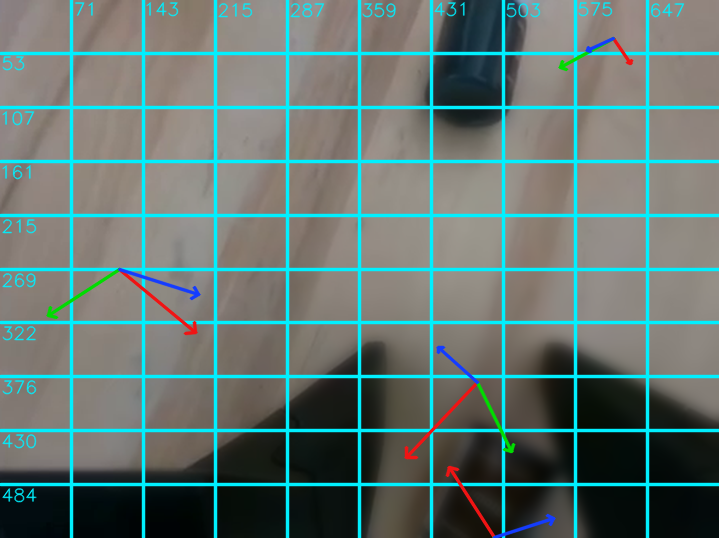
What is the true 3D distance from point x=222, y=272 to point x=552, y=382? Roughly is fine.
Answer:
About 0.07 m.
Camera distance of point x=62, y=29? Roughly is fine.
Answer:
About 0.11 m.
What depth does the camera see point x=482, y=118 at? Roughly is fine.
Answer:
About 0.10 m.
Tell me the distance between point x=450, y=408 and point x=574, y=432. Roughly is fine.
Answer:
About 0.02 m.
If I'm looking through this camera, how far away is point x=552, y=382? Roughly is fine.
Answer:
About 0.10 m.
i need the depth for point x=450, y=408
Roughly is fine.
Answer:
About 0.10 m.
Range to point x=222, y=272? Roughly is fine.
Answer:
About 0.10 m.
